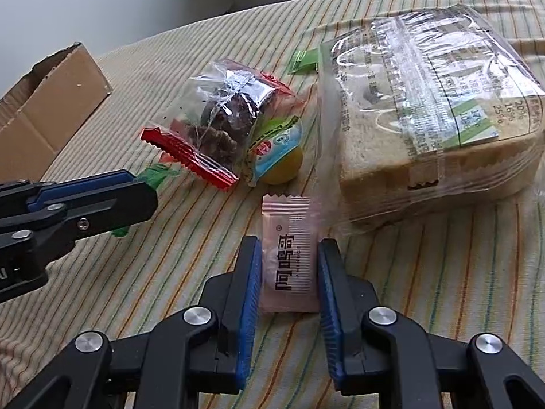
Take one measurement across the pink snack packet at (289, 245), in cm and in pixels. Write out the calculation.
True span ≈ 4.0 cm
Edge pixels: (289, 196), (289, 311)
Span in the image = 311 − 196 = 115 px
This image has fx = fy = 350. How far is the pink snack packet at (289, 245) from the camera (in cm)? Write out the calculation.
Distance from the camera = focal length × true span ÷ span in the image = 350 × 4.0 ÷ 115 = 12.2 cm
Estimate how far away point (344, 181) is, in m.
0.113
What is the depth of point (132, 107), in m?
0.293
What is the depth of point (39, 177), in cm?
26.9
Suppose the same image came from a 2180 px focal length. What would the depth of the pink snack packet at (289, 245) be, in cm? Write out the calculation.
Distance from the camera = focal length × true span ÷ span in the image = 2180 × 4.0 ÷ 115 = 75.8 cm
